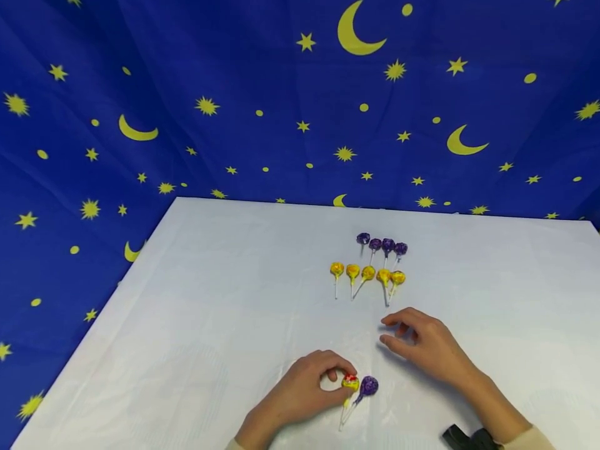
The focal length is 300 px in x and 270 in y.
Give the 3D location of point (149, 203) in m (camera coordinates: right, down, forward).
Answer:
(-0.351, -0.056, 0.720)

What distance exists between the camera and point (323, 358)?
44.5cm

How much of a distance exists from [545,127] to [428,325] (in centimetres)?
41.6

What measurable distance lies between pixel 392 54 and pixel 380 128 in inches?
5.31

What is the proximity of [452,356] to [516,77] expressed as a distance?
455 millimetres

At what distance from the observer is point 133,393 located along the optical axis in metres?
0.499

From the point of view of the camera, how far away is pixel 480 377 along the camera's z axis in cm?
38.8

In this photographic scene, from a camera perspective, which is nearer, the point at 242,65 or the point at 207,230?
the point at 242,65

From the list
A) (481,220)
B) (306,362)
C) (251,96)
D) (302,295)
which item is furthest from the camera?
(481,220)

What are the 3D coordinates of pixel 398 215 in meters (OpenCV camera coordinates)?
(0.237, -0.024, 0.693)

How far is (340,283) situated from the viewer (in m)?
0.582

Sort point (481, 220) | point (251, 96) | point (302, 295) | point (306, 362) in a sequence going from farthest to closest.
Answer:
point (481, 220)
point (302, 295)
point (251, 96)
point (306, 362)

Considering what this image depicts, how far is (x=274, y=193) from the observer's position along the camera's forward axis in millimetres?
723

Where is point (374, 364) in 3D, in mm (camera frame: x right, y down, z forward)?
(123, 254, 478)

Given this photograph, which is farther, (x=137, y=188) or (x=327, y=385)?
(x=137, y=188)

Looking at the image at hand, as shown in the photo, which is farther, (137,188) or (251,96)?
(137,188)

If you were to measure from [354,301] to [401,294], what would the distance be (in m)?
0.091

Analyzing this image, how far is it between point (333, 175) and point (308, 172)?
56 millimetres

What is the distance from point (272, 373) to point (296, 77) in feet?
1.754

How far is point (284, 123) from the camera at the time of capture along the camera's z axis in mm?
548

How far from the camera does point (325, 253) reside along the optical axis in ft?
2.076

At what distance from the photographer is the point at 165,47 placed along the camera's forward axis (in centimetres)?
45.9

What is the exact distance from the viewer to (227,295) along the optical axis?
1.972ft
